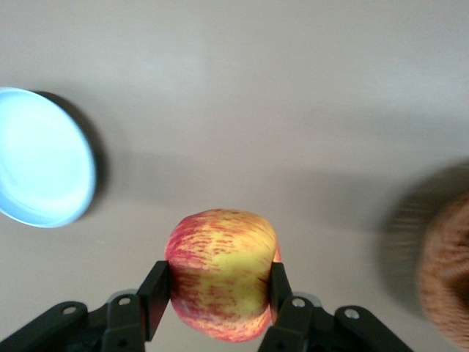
Measured sideways from the fingers, the position of the basket near (447,281) is 10.7 in to the right.
In the gripper's forward direction, the gap from the tips to the basket near (447,281) measures 7.1 in.
To line the gripper up with the apple near (221,283), it should move 0.1 in to the right and 0.7 in up.
